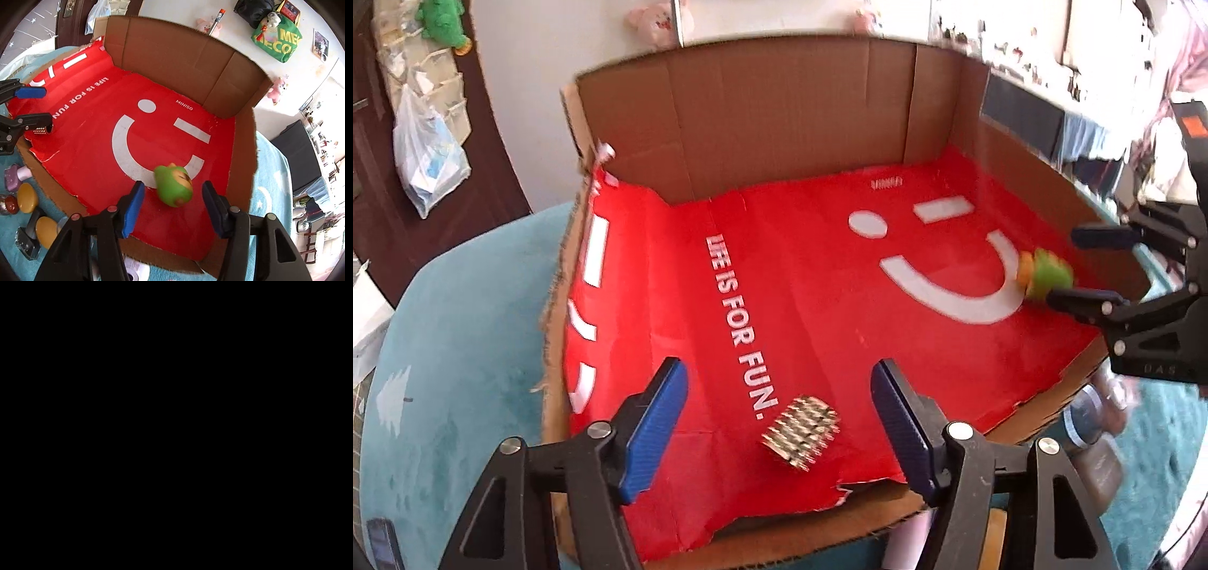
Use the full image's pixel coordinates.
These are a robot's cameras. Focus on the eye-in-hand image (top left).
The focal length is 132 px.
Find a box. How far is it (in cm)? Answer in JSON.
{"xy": [172, 50], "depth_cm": 18.8}
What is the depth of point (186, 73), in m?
0.21
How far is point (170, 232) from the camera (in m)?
0.12
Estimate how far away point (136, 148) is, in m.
0.17
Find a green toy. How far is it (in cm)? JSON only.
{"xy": [174, 186], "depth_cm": 11.9}
